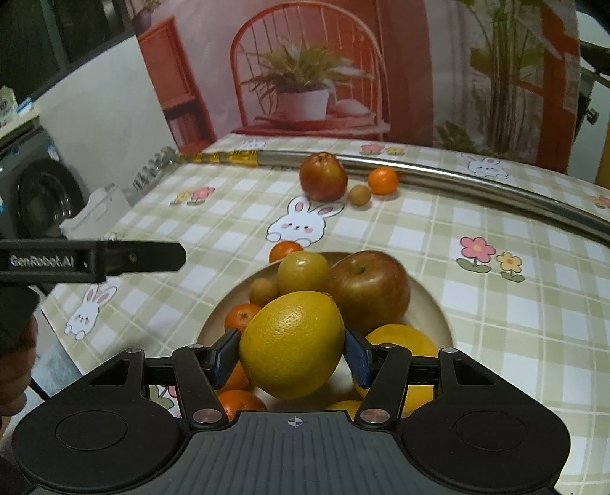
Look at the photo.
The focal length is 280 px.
the spot at pixel (454, 48) or the spot at pixel (457, 243) farther away = the spot at pixel (454, 48)
closer one (the spot at pixel (288, 249), the spot at pixel (232, 70)) = the spot at pixel (288, 249)
the spot at pixel (90, 174) depth estimate = 124.1 cm
depth order the spot at pixel (462, 339) vs the spot at pixel (208, 248) - farther = the spot at pixel (208, 248)
Euclidean distance the spot at pixel (288, 249) to the spot at pixel (90, 174) = 155.3 cm
